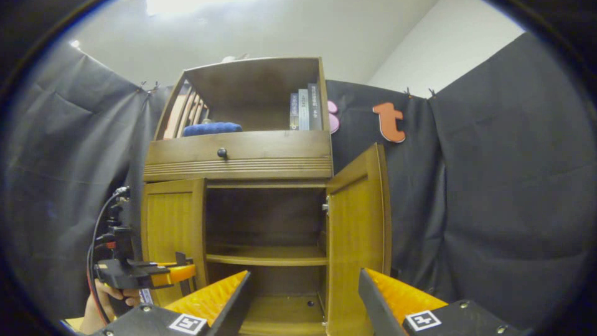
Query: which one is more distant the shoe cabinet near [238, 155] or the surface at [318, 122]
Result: surface at [318, 122]
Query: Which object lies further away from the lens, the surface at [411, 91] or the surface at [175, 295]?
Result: surface at [411, 91]
